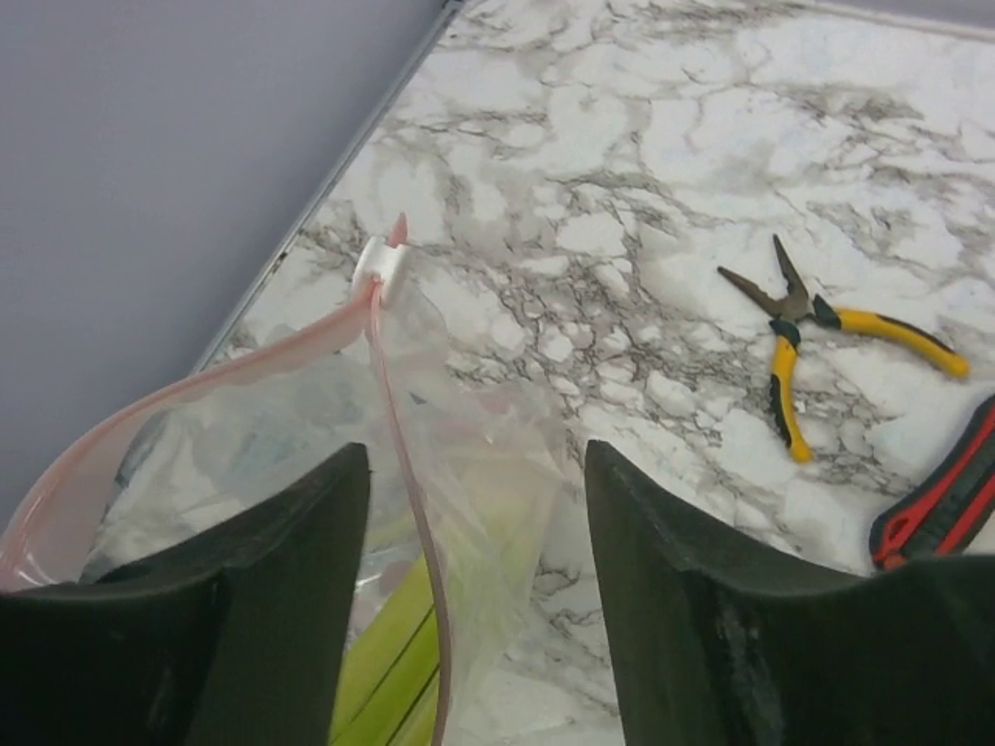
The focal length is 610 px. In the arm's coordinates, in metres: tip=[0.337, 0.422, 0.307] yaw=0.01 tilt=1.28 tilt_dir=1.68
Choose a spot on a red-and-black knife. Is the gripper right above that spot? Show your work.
Red-and-black knife: pixel (944, 513)
Going straight down, the gripper lands at: (633, 563)
Offset right in the picture ≈ 0.177 m
Offset up in the picture ≈ 0.017 m
Picture right, in the arm's axes = (cos(yaw), sin(yaw)) = (cos(0.01), sin(0.01)) = (1.000, 0.010)
Picture up, in the arm's axes = (-sin(yaw), cos(yaw)) = (-0.010, 1.000)
Move = offset right × picture right + offset up × picture up = 0.177 × (1.000, 0.010) + 0.017 × (-0.010, 1.000) = (0.177, 0.019) m
Target = tip + move = (0.337, 0.422) + (0.177, 0.019) = (0.514, 0.441) m
Length of the move = √(0.177² + 0.019²) = 0.178 m
Lined up (within 0.02 m)? 0.178 ≥ 0.02, so no
